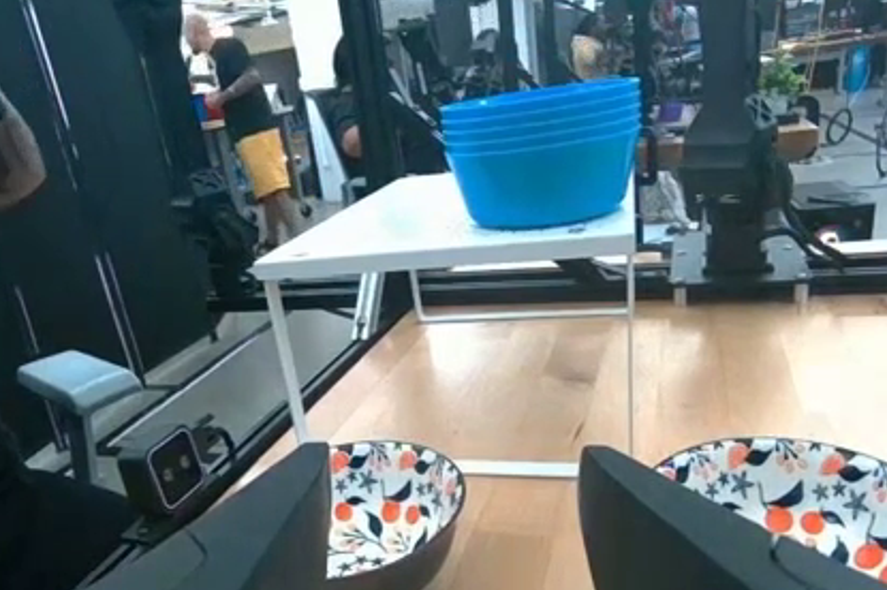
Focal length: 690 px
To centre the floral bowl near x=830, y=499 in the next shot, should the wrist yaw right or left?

Right

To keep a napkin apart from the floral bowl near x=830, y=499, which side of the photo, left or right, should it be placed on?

Left

